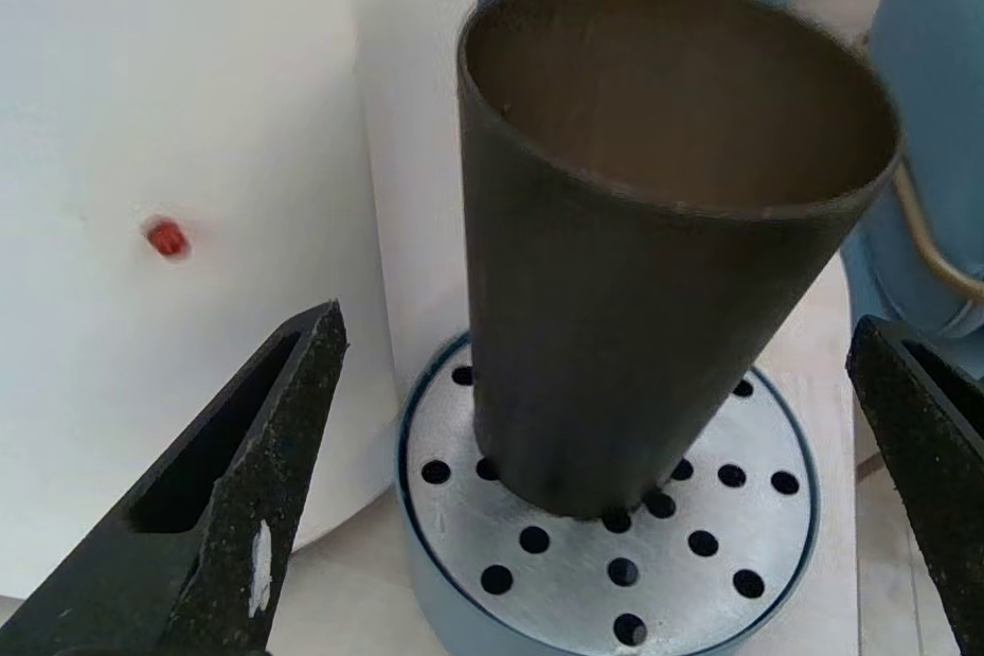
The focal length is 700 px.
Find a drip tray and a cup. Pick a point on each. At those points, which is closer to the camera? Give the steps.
Drip tray: at (598, 643), depth ≈ 16.5 cm
Cup: at (641, 241), depth ≈ 10.3 cm
Depths: 10.3 < 16.5
Answer: cup
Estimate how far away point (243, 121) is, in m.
0.118
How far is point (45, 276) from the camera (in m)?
0.118
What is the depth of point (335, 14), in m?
0.121
